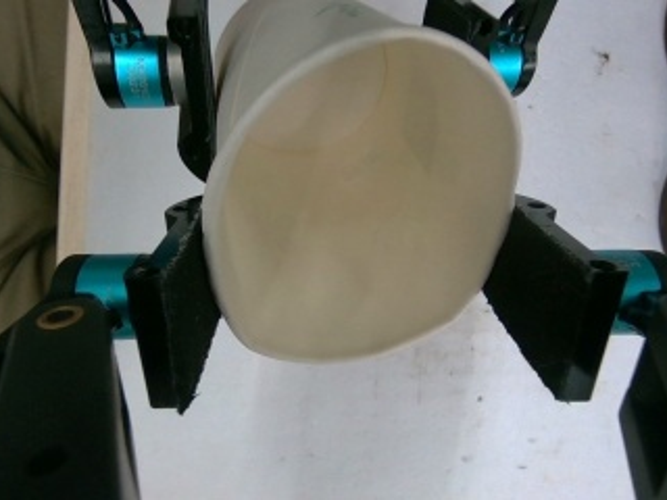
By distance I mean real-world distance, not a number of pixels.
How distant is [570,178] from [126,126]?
226 mm

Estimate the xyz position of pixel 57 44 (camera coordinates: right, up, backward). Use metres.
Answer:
(-0.184, 0.137, -0.294)

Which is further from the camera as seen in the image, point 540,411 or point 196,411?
point 540,411

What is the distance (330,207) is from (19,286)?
275 mm

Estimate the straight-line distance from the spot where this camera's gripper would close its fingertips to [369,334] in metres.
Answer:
0.015

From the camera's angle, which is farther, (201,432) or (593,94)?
(593,94)

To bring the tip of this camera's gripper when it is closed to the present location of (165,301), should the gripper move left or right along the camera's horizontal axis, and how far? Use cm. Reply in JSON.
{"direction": "left", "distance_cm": 3.1}

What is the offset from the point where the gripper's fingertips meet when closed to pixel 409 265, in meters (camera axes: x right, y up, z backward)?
(0.014, 0.003, 0.000)

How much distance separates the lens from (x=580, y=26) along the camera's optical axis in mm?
244

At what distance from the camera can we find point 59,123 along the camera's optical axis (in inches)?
12.02

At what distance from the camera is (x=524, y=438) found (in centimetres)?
24.3

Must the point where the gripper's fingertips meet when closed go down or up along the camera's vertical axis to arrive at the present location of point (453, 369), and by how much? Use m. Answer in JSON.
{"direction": "down", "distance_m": 0.055}

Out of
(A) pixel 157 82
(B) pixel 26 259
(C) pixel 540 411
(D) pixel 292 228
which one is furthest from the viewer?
(B) pixel 26 259

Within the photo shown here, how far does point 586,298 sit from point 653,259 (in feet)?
0.058

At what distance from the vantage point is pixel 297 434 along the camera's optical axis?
22.3 centimetres

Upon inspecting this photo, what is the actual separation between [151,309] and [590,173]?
0.247 m

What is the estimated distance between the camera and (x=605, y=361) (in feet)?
0.819

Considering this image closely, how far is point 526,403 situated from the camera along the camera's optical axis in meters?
0.242

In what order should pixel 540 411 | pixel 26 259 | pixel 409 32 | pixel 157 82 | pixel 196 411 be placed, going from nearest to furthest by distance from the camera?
pixel 409 32
pixel 157 82
pixel 196 411
pixel 540 411
pixel 26 259

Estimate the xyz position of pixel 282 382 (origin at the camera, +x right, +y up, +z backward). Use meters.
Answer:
(-0.025, -0.065, -0.221)

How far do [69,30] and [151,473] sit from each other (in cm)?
21.5

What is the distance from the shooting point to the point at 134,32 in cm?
9.1

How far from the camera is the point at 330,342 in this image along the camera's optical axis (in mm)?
104

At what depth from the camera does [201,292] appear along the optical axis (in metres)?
0.085

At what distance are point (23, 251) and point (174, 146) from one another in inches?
6.90

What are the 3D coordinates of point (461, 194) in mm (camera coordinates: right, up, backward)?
(29, 12, -103)

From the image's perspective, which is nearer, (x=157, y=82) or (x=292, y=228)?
(x=157, y=82)
